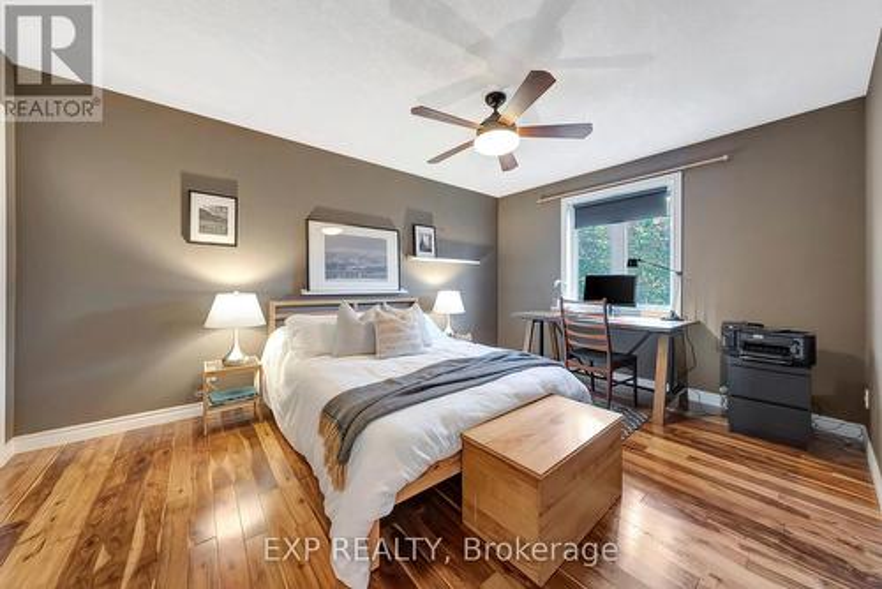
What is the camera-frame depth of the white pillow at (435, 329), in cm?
298.2
